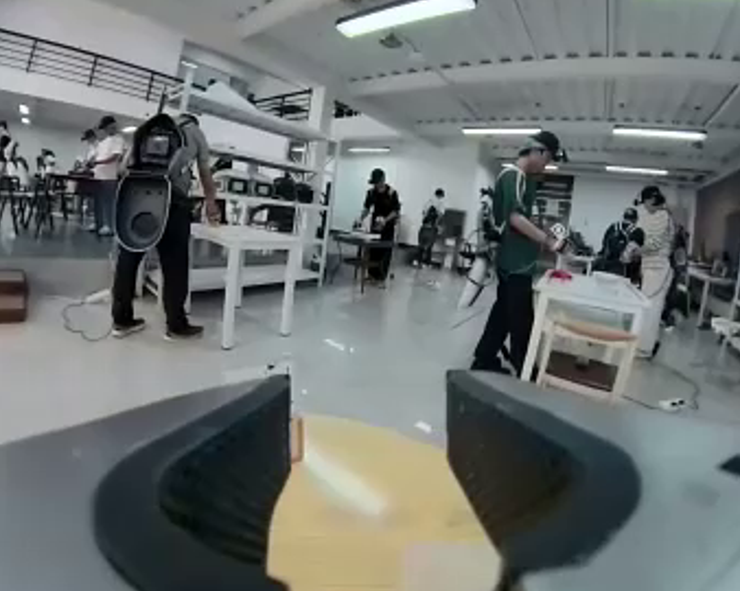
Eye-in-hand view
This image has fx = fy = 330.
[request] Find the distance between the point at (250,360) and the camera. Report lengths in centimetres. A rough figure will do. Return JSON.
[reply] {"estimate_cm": 213}
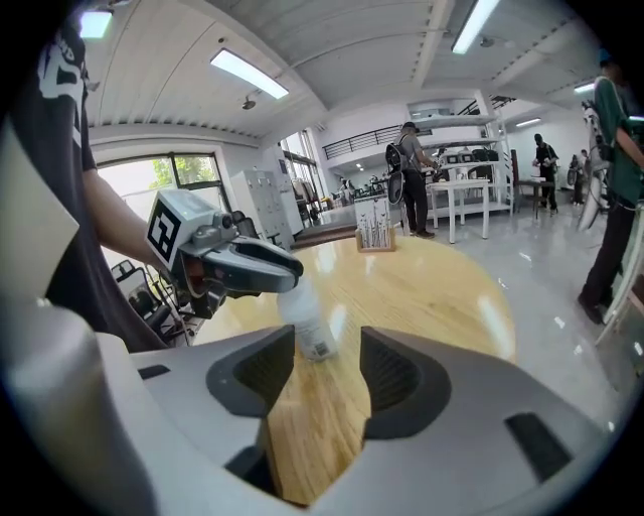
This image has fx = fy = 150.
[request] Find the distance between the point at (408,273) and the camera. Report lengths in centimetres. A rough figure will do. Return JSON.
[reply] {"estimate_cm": 27}
